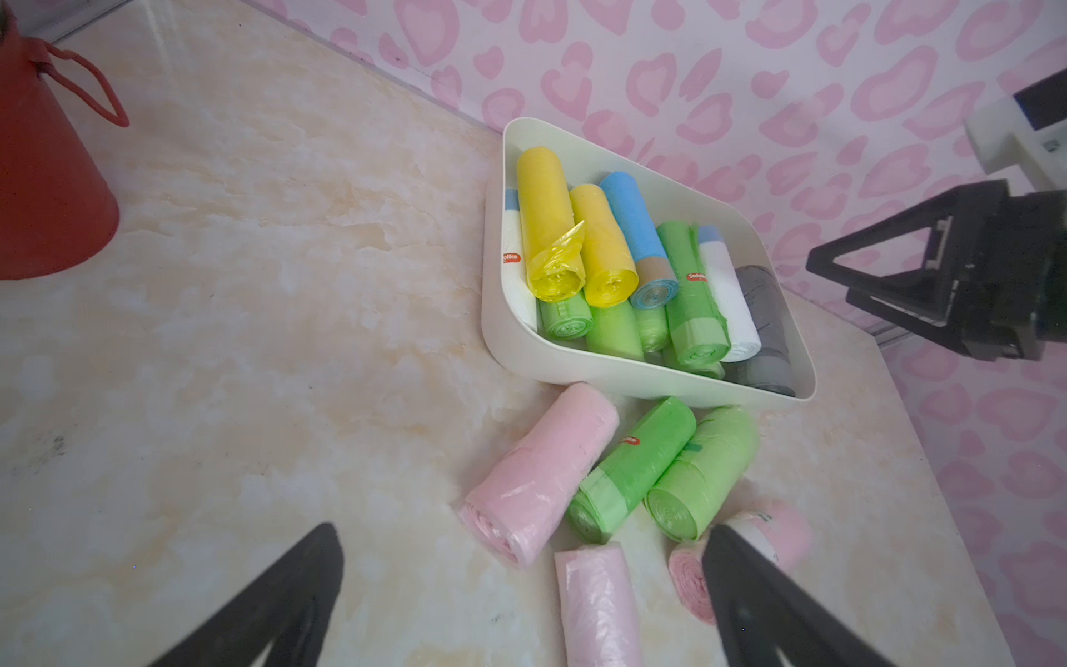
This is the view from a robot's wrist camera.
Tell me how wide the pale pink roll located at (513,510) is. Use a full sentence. The width across the pale pink roll located at (513,510) works out to 5.2 centimetres.
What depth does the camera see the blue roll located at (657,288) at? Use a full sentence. The blue roll located at (657,288) has a depth from the camera of 34.7 centimetres.
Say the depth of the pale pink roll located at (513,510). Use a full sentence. The camera sees the pale pink roll located at (513,510) at a depth of 23.6 centimetres.
